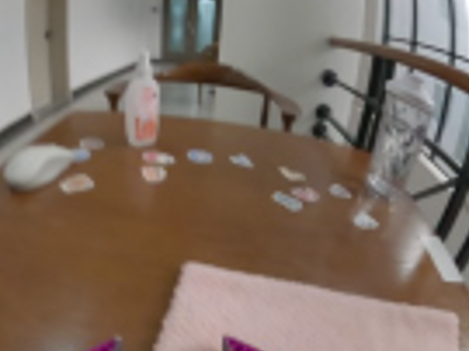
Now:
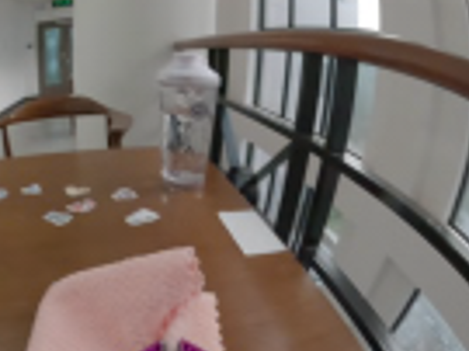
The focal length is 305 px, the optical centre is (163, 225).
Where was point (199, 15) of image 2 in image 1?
[349, 18]
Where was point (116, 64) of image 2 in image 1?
[270, 45]
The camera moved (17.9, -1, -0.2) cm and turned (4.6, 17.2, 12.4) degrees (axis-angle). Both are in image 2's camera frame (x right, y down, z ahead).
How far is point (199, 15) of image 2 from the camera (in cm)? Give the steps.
Match in image 1: (349, 18)
Lens distortion: too large to triangulate
Depth by eye ≈ 131.8 cm
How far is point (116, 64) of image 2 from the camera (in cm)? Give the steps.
Match in image 1: (270, 45)
Lens distortion: too large to triangulate
Depth by eye ≈ 136.9 cm
